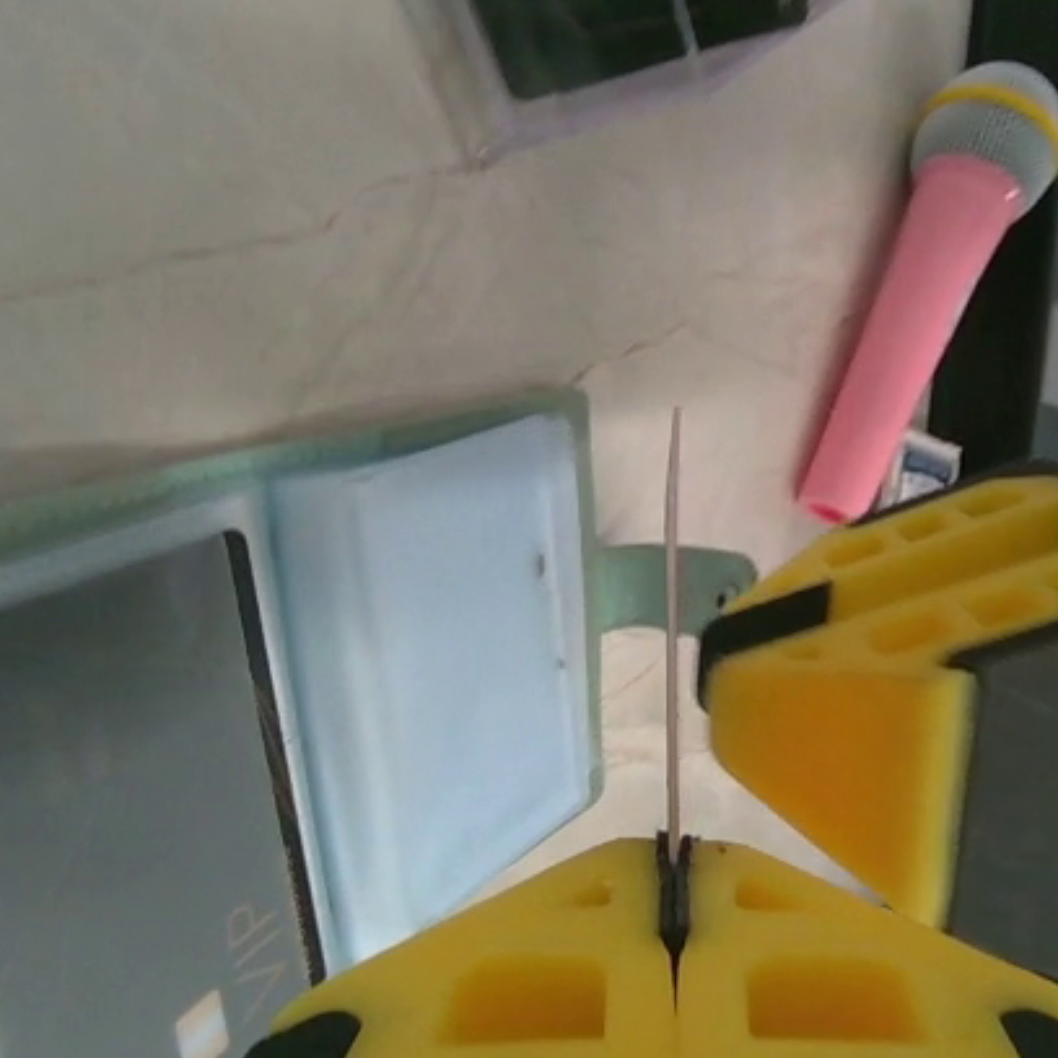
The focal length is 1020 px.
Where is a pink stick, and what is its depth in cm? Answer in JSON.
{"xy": [916, 333], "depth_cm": 33.3}
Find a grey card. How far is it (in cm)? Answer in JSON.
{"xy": [89, 771], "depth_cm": 14.1}
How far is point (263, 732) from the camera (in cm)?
16.6
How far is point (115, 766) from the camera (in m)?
0.144
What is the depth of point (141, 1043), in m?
0.150
